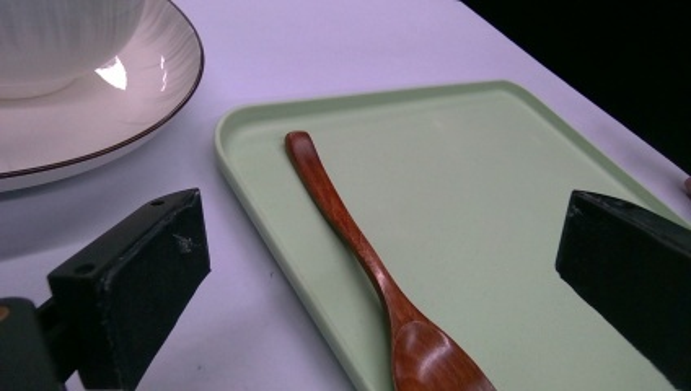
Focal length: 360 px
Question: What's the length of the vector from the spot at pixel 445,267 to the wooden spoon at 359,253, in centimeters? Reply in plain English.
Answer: Best guess: 5.7 centimetres.

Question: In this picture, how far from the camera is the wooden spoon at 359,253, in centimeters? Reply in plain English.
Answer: Roughly 16.5 centimetres.

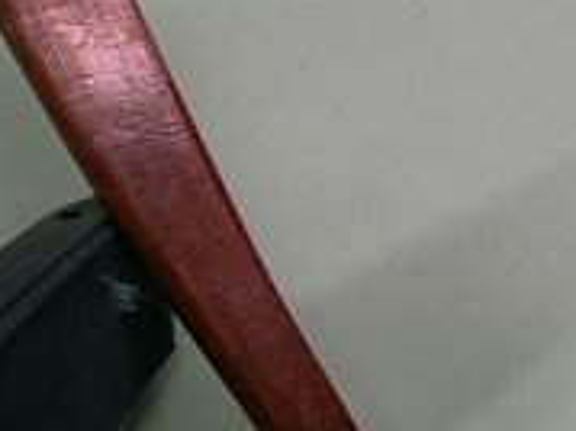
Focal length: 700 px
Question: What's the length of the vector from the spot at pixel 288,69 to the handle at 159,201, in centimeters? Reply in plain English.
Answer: Best guess: 6.2 centimetres.

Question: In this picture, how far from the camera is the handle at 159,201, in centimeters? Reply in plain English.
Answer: Roughly 7.1 centimetres.

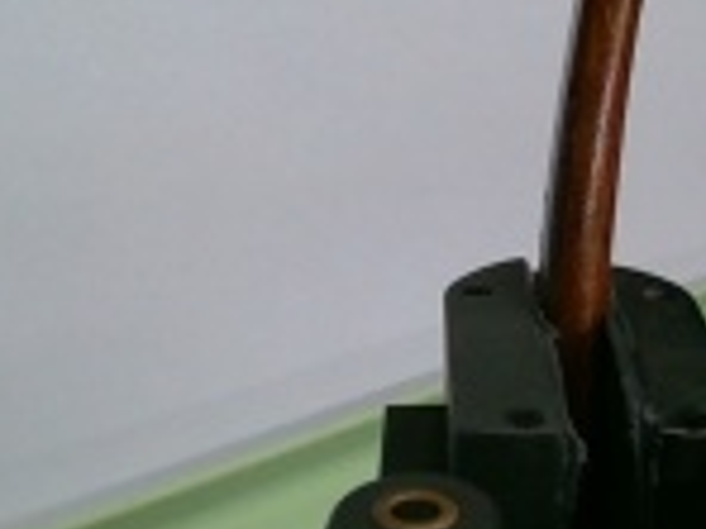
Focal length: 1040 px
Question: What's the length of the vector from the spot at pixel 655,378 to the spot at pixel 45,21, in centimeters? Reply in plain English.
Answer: Best guess: 27.4 centimetres.

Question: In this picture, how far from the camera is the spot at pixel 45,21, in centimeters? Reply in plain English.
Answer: Roughly 32.1 centimetres.

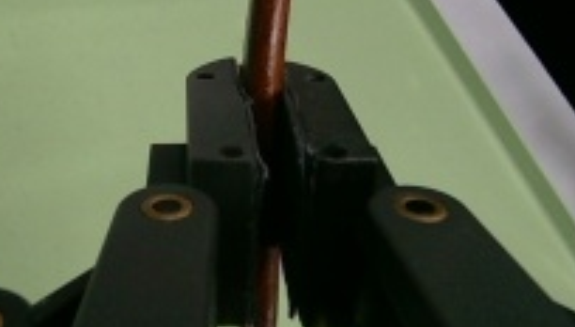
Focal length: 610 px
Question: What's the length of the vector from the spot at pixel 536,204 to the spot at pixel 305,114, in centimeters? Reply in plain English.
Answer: Best guess: 33.6 centimetres.

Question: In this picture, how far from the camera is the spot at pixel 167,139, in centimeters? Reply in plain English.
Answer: Roughly 18.9 centimetres.

